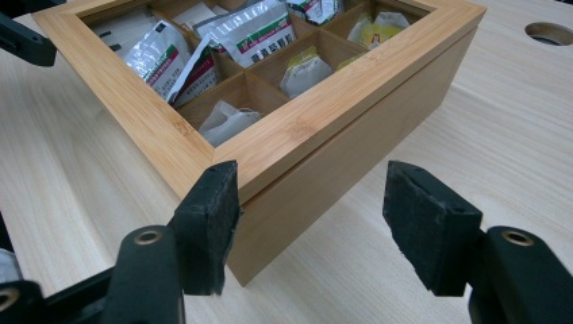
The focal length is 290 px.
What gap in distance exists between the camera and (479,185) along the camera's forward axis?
0.212 meters

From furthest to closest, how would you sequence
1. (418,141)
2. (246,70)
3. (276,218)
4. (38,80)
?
(38,80) → (418,141) → (246,70) → (276,218)

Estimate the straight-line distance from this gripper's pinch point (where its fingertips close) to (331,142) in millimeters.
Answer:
36

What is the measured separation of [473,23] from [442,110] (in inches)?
3.15

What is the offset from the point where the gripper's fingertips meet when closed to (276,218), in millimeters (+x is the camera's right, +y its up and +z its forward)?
(-14, -22, 37)

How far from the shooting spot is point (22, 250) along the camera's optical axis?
7.95 inches

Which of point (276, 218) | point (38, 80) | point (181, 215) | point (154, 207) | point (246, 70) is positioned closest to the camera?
point (181, 215)

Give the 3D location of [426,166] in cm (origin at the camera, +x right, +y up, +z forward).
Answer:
(10.8, -0.4, 22.5)

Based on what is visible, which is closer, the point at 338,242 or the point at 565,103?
the point at 338,242

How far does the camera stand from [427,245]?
0.076 metres

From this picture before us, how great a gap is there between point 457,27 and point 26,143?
1.185ft

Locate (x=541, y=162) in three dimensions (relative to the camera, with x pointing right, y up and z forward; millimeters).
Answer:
(194, -1, 222)

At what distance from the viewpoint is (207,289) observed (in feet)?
0.232

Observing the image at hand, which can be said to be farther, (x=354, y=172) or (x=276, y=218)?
(x=354, y=172)

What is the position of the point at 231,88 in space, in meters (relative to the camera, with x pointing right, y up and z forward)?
(-0.034, 0.046, 0.185)

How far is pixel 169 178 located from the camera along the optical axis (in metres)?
0.097

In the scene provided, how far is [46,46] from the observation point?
0.679ft

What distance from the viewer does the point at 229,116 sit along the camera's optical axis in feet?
0.586

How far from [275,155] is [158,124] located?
0.192ft

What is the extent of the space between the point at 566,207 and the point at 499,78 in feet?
0.464

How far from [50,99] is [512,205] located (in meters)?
0.425

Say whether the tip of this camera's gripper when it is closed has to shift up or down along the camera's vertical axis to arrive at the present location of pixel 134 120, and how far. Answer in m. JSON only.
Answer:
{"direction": "up", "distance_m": 0.026}

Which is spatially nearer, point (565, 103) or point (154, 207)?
point (154, 207)

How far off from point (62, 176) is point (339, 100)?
0.771 ft

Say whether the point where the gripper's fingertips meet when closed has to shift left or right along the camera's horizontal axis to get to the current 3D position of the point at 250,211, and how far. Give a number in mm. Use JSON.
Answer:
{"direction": "left", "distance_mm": 22}

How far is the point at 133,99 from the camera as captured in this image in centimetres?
14.9

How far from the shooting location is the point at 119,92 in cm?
15.3
